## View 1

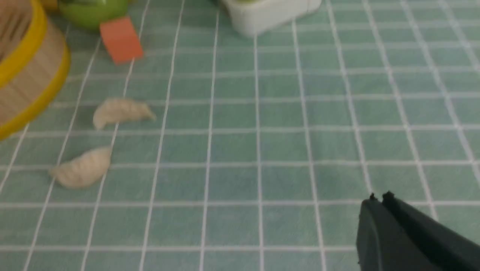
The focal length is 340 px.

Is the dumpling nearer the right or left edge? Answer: left
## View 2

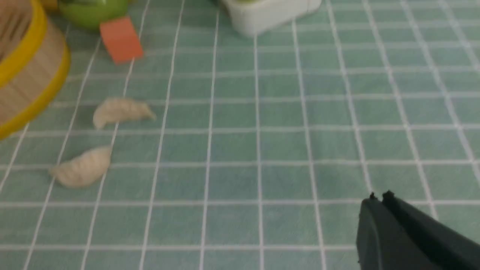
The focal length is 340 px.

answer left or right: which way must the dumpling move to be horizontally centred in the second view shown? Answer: right
